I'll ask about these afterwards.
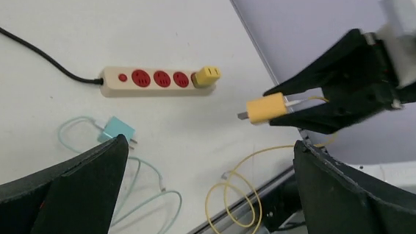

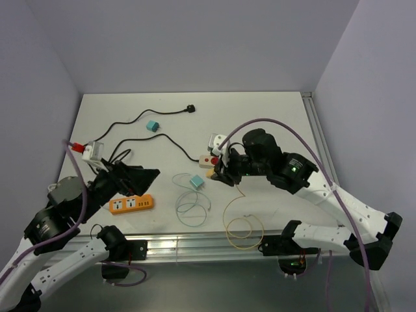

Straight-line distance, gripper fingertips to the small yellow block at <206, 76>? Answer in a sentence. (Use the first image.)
The gap from the gripper tips to the small yellow block at <206, 76> is around 16.9 inches.
